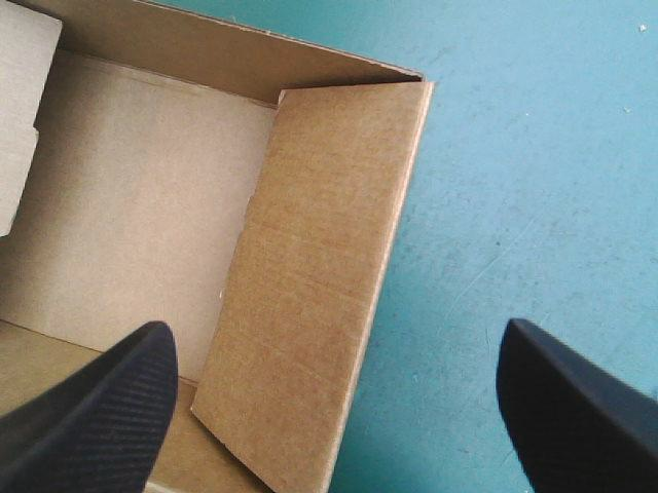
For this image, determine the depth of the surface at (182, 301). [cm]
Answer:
Approximately 31.3 centimetres
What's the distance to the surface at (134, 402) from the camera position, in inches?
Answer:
Approximately 3.9 inches
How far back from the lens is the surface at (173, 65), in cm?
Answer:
Approximately 29.6 centimetres
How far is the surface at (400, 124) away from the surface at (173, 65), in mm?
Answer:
Approximately 159 millimetres
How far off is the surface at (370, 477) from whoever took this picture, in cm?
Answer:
Approximately 29.6 centimetres
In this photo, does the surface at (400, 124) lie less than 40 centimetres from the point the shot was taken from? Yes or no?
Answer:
Yes
